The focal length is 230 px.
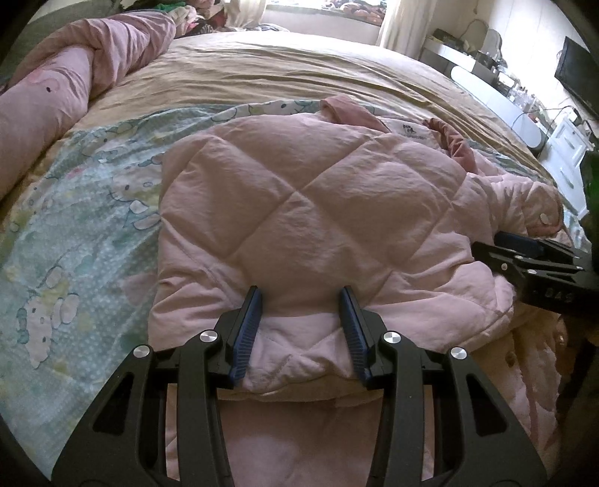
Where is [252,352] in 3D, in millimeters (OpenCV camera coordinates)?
(-20, 49, 90)

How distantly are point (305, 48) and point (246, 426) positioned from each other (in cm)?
94.2

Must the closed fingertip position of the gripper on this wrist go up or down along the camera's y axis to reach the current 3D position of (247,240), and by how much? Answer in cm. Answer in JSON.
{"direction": "up", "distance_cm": 3.4}

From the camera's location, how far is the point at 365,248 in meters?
0.119

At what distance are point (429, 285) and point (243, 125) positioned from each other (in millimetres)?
157

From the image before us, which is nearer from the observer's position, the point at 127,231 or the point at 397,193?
the point at 397,193

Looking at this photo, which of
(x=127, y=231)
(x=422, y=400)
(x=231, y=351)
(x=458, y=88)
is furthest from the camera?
(x=458, y=88)

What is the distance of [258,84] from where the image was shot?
360mm

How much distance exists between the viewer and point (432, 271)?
0.377ft

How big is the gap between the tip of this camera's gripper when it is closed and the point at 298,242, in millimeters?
36

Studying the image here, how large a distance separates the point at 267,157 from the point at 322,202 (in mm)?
45

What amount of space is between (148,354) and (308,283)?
8.0 centimetres

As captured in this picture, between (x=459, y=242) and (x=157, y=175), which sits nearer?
(x=459, y=242)

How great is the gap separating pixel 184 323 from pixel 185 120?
0.951ft

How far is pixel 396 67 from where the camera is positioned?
0.653 m

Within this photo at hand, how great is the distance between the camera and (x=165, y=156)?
0.156m

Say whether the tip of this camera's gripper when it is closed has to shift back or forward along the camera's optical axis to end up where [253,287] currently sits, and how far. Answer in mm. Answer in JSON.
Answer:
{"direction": "back", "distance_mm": 22}

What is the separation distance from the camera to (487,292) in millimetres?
95

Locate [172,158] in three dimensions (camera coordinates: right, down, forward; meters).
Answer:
(-0.097, -0.061, 0.149)

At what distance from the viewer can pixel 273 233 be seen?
0.118 metres

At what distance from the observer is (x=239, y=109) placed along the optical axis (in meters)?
0.263

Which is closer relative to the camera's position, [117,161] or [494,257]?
[494,257]

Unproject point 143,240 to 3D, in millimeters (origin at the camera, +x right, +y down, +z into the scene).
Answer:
(-140, 1, 173)

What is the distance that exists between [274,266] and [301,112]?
239 mm

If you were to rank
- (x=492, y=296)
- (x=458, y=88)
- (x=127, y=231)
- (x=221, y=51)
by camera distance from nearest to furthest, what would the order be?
(x=492, y=296)
(x=127, y=231)
(x=221, y=51)
(x=458, y=88)

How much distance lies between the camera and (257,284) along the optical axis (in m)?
0.112

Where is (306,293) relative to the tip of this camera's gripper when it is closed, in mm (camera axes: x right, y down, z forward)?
(4, -8, -18)
